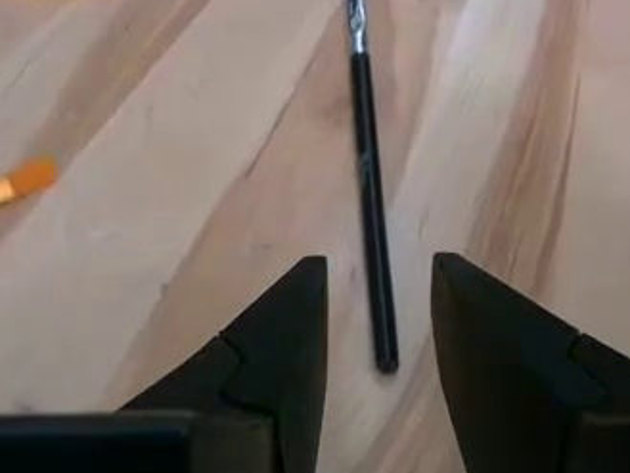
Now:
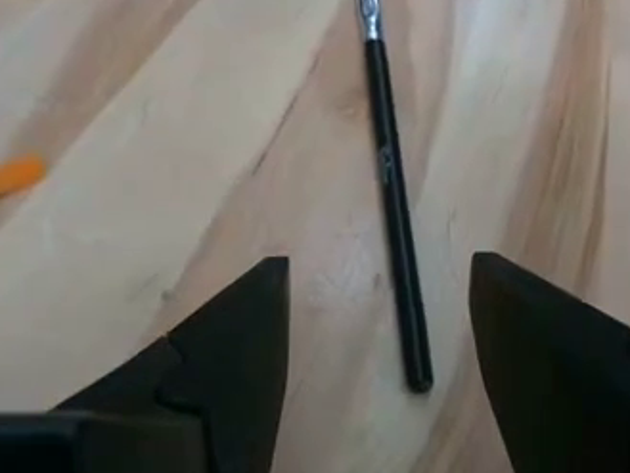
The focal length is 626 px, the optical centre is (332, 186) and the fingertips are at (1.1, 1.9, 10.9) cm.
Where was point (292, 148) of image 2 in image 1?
[281, 153]
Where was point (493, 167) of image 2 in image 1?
[463, 173]
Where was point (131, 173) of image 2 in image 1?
[135, 176]
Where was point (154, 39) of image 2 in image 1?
[156, 52]
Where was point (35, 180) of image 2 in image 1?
[49, 183]
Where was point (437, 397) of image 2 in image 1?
[402, 379]
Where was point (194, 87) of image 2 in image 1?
[192, 97]
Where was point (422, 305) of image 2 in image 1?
[391, 295]
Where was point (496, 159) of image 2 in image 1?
[467, 166]
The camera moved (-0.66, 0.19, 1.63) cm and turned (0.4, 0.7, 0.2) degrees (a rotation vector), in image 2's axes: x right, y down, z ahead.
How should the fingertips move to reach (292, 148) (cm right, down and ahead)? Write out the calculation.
Same point in image 1: (281, 153)
Lens distortion: small
Without the rotation = (281, 153) rotated by (-0.4, -0.7, -0.2) degrees = (273, 158)
Disparity in x = 273 − 292 = -19 px
Pixels from centre = 273 − 332 = -59 px
Depth = (focal length × move right − pixels from centre × move ahead) / disparity = (626 × (-0.66) − (-59) × 1.63) / (-19) = (-413.16 − (-96.17)) / (-19) = -316.99 / (-19) = 16.7 cm
Right of the camera = (x − centre x) × depth / focal length = (292 − 332) × 16.7 / 626 = -1.1 cm
Down from the camera = (y − centre y) × depth / focal length = (148 − 186) × 16.7 / 626 = -1.0 cm
From the fingertips = (right, down, depth) − fingertips = (-1.1, -1.0, 16.7) − (1.1, 1.9, 10.9) = (-2.2, -2.9, 5.8) cm
Between the fingers? no
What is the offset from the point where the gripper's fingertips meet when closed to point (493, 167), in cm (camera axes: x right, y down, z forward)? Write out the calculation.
Same point in image 1: (463, 173)
Lens distortion: small
Without the rotation = (463, 173) rotated by (-0.4, -0.7, -0.2) degrees = (455, 177)
Disparity in x = 455 − 493 = -38 px
Pixels from centre = 455 − 332 = 123 px
Depth = (focal length × move right − pixels from centre × move ahead) / disparity = (626 × (-0.66) − 123 × 1.63) / (-38) = (-413.16 − 200.49) / (-38) = -613.65 / (-38) = 16.1 cm
Right of the camera = (x − centre x) × depth / focal length = (493 − 332) × 16.1 / 626 = 4.1 cm
Down from the camera = (y − centre y) × depth / focal length = (167 − 186) × 16.1 / 626 = -0.5 cm
From the fingertips = (right, down, depth) − fingertips = (4.1, -0.5, 16.1) − (1.1, 1.9, 10.9) = (3.0, -2.4, 5.2) cm
Between the fingers? no
